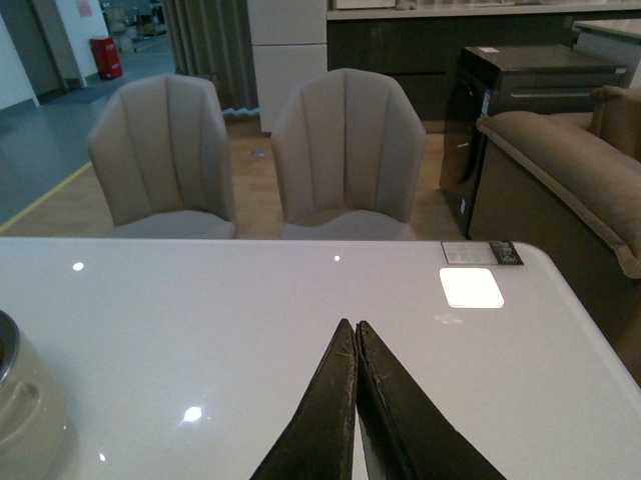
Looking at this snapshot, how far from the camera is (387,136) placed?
3.830 ft

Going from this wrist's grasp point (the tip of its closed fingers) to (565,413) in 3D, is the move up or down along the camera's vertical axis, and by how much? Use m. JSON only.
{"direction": "down", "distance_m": 0.184}

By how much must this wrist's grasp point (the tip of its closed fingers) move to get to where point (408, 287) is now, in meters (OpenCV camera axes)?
(0.140, 0.050, 0.578)

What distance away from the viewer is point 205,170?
1237mm

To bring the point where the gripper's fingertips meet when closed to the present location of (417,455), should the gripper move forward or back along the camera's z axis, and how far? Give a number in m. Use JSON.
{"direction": "back", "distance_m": 0.040}

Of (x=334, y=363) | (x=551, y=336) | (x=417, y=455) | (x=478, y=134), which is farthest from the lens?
(x=478, y=134)

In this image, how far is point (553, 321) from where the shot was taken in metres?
0.609

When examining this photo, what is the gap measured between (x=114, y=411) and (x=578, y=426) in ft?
1.830

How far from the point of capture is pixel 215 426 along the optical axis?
0.466 meters

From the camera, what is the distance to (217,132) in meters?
1.150

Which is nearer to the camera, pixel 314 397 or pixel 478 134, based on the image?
pixel 314 397

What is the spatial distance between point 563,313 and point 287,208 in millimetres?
837

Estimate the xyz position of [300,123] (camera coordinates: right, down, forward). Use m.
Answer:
(-0.058, -0.351, 1.153)

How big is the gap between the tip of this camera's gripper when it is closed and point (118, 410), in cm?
49.6

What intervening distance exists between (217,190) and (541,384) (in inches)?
40.32

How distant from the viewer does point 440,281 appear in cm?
69.3

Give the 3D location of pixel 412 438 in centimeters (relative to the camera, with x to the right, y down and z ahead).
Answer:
(1.5, 3.1, 6.4)

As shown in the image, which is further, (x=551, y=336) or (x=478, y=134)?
(x=478, y=134)

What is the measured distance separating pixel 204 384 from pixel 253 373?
0.211 feet

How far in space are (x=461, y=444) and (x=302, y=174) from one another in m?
1.193

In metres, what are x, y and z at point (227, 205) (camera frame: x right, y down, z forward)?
(-0.299, -0.126, 1.283)

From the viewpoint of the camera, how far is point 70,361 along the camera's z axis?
55.1 centimetres

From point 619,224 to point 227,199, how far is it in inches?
42.15

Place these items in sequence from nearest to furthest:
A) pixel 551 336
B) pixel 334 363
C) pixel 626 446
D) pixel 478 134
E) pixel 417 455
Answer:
pixel 417 455 < pixel 334 363 < pixel 626 446 < pixel 551 336 < pixel 478 134

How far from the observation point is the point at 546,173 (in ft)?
4.119

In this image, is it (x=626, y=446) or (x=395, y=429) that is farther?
(x=626, y=446)

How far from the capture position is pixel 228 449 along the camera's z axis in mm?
442
